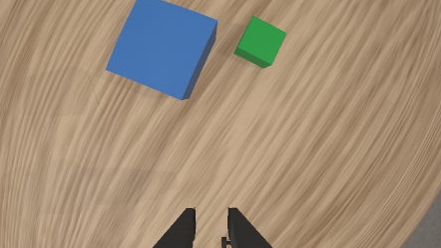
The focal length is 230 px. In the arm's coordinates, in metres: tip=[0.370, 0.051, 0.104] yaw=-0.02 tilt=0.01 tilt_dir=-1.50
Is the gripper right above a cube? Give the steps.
Cube: at (163, 46)
Spot straight below the gripper: (210, 173)
Error right in the picture ~ -0.033 m
Error up in the picture ~ 0.113 m
Picture right, in the arm's axes = (cos(yaw), sin(yaw)) = (cos(-0.02), sin(-0.02)) = (1.000, -0.020)
Picture up, in the arm's axes = (-sin(yaw), cos(yaw)) = (0.020, 1.000)
Move = error right * picture right + error up * picture up = -0.033 * (1.000, -0.020) + 0.113 * (0.020, 1.000) = (-0.031, 0.114) m
Goal = tip + move = (0.370, 0.051) + (-0.031, 0.114) = (0.339, 0.165) m
Distance to move = sqrt((-0.031)**2 + 0.114**2) = 0.118 m
Lined up (within 0.02 m)? 0.118 >= 0.02, so no
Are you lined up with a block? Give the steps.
Block: at (259, 43)
Spot straight below the gripper: (210, 173)
Error right in the picture ~ 0.041 m
Error up in the picture ~ 0.122 m
Picture right, in the arm's axes = (cos(yaw), sin(yaw)) = (cos(-0.02), sin(-0.02)) = (1.000, -0.020)
Picture up, in the arm's axes = (-sin(yaw), cos(yaw)) = (0.020, 1.000)
Move = error right * picture right + error up * picture up = 0.041 * (1.000, -0.020) + 0.122 * (0.020, 1.000) = (0.043, 0.121) m
Goal = tip + move = (0.370, 0.051) + (0.043, 0.121) = (0.413, 0.172) m
Distance to move = sqrt(0.043**2 + 0.121**2) = 0.128 m
Lined up (within 0.02 m)? 0.128 >= 0.02, so no
